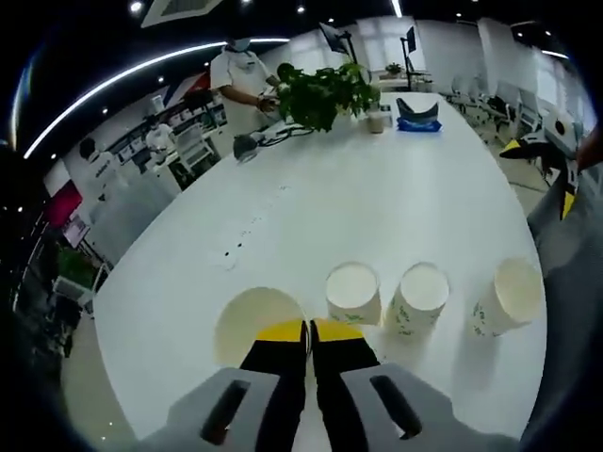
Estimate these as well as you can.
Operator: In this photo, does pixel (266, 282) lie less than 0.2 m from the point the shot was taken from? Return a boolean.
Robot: false
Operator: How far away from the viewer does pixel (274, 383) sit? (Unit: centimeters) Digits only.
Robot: 4.8
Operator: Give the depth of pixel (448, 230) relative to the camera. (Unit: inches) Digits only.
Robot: 11.1
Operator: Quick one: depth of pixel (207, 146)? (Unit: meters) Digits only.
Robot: 2.522
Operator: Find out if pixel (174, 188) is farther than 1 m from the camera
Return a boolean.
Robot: true
